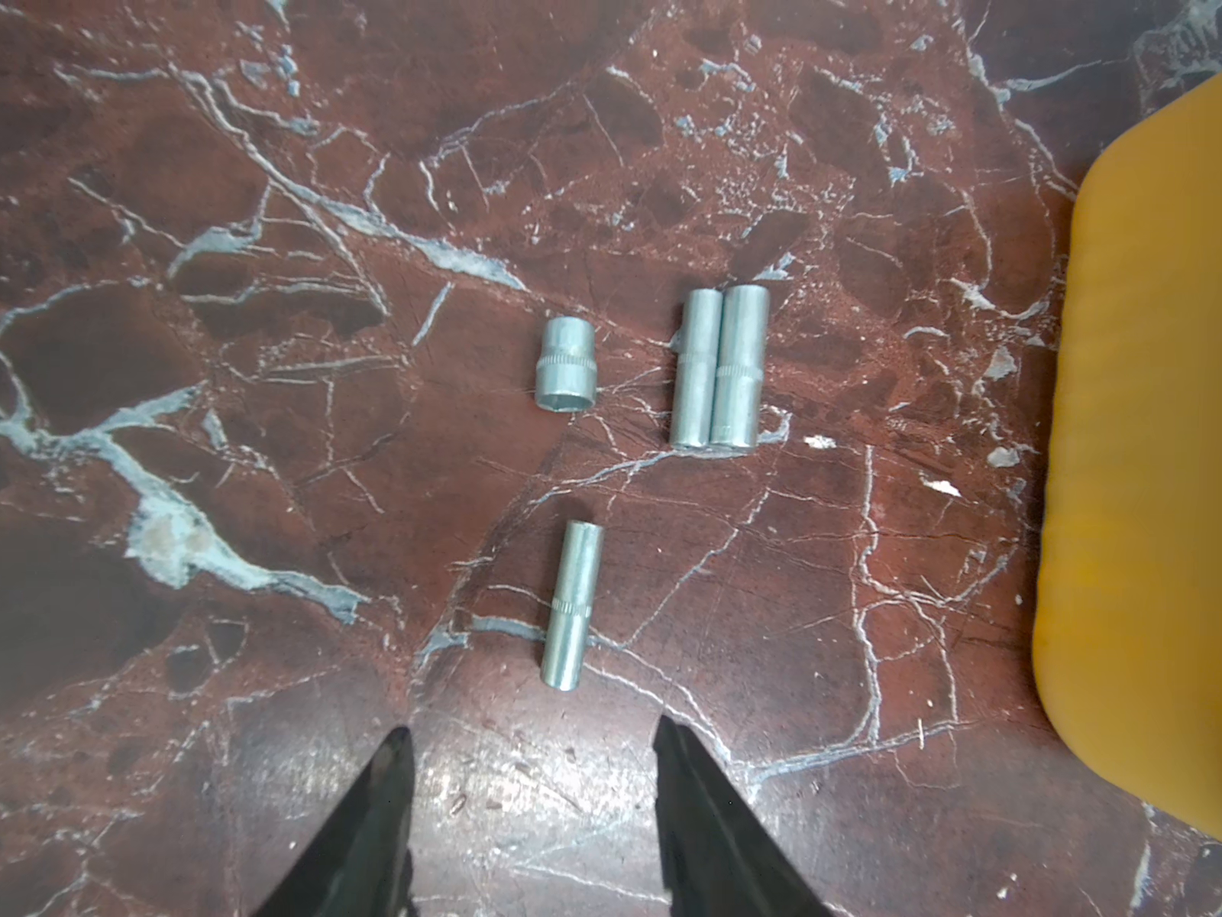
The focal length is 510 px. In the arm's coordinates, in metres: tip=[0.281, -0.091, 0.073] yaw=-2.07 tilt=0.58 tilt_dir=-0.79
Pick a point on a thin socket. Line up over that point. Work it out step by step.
Thin socket: at (572, 603)
Going straight down, the gripper lands at: (500, 652)
Error right in the picture ~ 0.019 m
Error up in the picture ~ 0.015 m
Picture right, in the arm's axes = (cos(yaw), sin(yaw)) = (cos(-2.07), sin(-2.07)) = (-0.479, -0.878)
Picture up, in the arm's axes = (-sin(yaw), cos(yaw)) = (0.878, -0.479)
Move = error right * picture right + error up * picture up = 0.019 * (-0.479, -0.878) + 0.015 * (0.878, -0.479) = (0.004, -0.024) m
New position = tip + move = (0.281, -0.091) + (0.004, -0.024) = (0.285, -0.115) m
Length of the move = sqrt(0.004**2 + (-0.024)**2) = 0.024 m
Lined up before the move (within 0.02 m)? 0.024 >= 0.02, so no
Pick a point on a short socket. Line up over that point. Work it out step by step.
Short socket: at (567, 358)
Going straight down, the gripper lands at: (500, 652)
Error right in the picture ~ 0.016 m
Error up in the picture ~ 0.081 m
Picture right, in the arm's axes = (cos(yaw), sin(yaw)) = (cos(-2.07), sin(-2.07)) = (-0.479, -0.878)
Picture up, in the arm's axes = (-sin(yaw), cos(yaw)) = (0.878, -0.479)
Move = error right * picture right + error up * picture up = 0.016 * (-0.479, -0.878) + 0.081 * (0.878, -0.479) = (0.063, -0.053) m
New position = tip + move = (0.281, -0.091) + (0.063, -0.053) = (0.344, -0.144) m
Length of the move = sqrt(0.063**2 + (-0.053)**2) = 0.082 m
Lined up before the move (within 0.02 m)? 0.082 >= 0.02, so no
